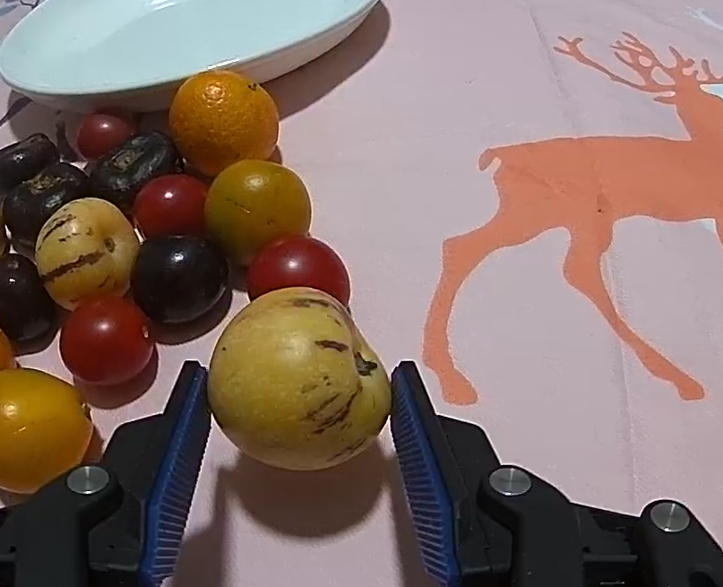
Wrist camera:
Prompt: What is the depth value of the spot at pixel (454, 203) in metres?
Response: 0.211 m

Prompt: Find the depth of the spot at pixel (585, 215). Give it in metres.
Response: 0.202 m

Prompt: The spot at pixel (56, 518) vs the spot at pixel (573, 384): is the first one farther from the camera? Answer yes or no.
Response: No

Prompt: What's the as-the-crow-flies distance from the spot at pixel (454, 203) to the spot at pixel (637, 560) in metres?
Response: 0.162 m

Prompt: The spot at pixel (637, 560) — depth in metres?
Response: 0.067 m

